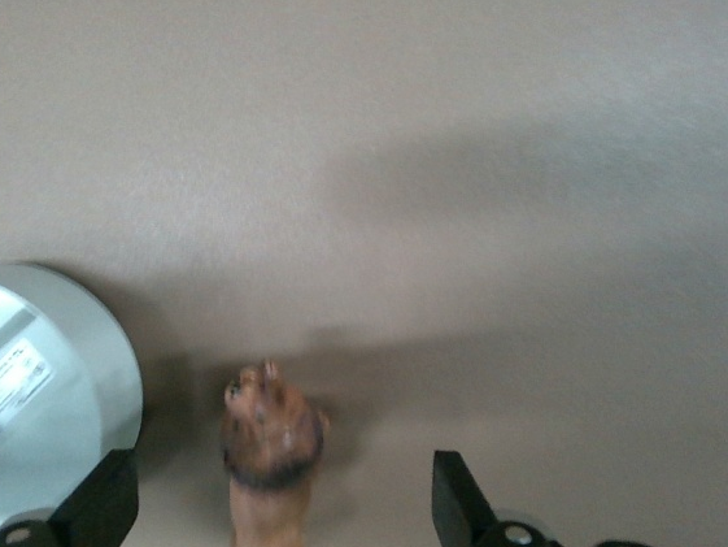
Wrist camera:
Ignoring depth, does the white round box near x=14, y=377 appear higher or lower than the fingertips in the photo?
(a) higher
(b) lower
a
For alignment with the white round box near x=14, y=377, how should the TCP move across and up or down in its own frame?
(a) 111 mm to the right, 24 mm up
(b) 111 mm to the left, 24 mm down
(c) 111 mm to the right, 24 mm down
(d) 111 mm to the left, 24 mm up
d
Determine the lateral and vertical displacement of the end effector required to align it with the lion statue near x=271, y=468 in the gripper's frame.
3 mm to the left, 11 mm up
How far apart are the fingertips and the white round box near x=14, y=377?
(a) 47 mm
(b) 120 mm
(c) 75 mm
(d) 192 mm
b
